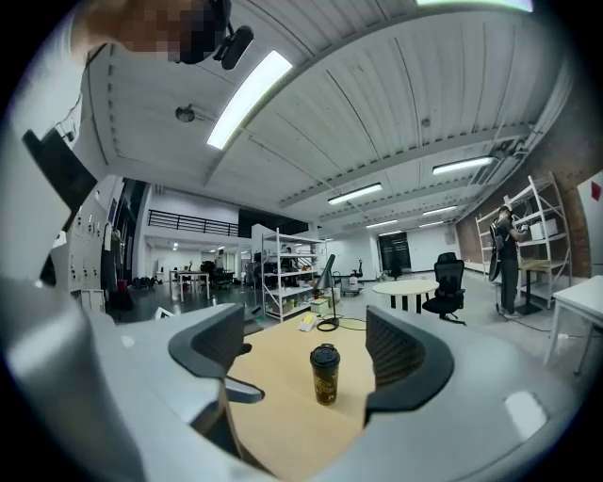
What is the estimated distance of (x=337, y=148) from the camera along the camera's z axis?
1804 millimetres

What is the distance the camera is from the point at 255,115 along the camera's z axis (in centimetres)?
107.0

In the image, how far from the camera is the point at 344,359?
49.9cm

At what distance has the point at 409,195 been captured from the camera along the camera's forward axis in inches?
118.72

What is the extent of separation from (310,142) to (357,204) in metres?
2.562

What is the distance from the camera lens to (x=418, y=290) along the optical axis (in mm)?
1369

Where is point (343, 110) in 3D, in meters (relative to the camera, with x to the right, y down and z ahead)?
(0.418, -1.381, 1.199)

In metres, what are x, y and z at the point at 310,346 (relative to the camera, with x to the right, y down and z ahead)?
(0.029, 0.556, 0.622)

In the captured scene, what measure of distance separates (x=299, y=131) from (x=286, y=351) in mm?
2071

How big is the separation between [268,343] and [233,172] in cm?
247.6

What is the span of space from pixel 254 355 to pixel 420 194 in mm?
4176

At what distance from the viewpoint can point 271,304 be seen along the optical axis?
2.763 meters

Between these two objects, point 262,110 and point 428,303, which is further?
point 428,303

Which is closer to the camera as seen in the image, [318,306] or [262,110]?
[262,110]

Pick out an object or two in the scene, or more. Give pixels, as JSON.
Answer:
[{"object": "bottle", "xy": [324, 374]}]

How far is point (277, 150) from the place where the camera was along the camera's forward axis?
1.777m

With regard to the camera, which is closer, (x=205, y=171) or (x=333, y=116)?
(x=333, y=116)

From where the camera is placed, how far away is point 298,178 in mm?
2526
